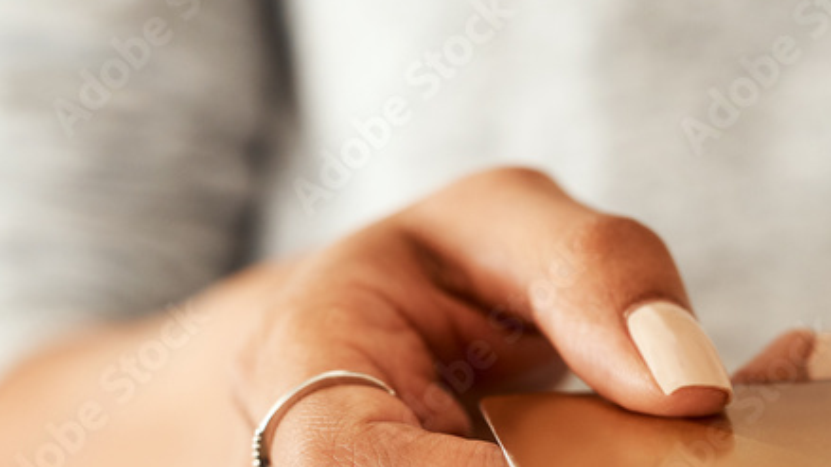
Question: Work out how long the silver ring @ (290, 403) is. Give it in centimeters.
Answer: About 2.2 cm, I think.

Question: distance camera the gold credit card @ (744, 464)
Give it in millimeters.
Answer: Estimated at 222 mm.

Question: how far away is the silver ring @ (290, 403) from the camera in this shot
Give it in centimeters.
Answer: I'd estimate 24.1 cm.

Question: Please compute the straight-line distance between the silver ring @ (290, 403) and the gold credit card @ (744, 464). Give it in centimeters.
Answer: 6.5 cm or so.

